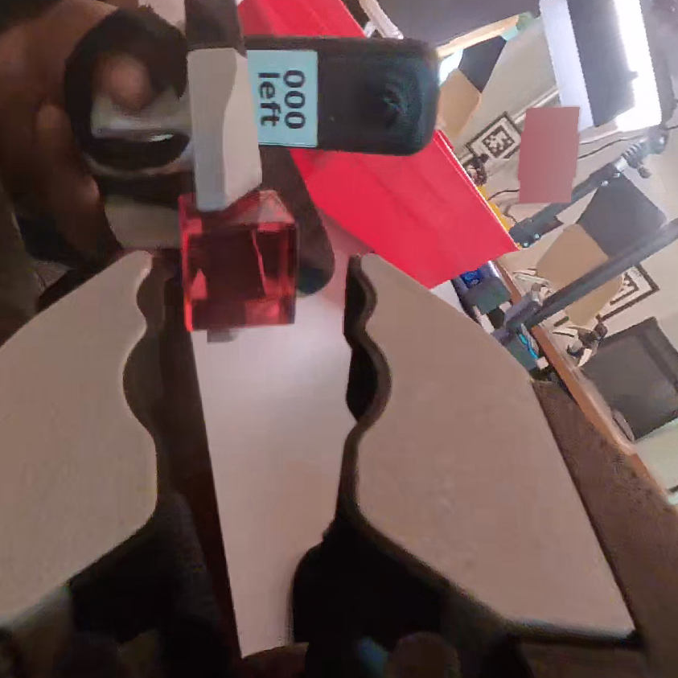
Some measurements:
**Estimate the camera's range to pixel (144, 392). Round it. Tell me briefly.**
The depth of pixel (144, 392) is 4 in.

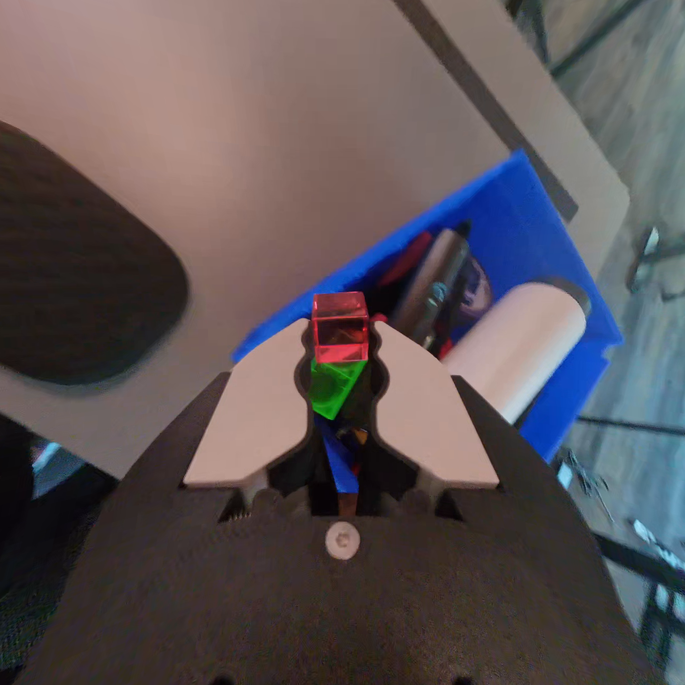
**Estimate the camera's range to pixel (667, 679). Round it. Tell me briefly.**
The depth of pixel (667, 679) is 62 in.

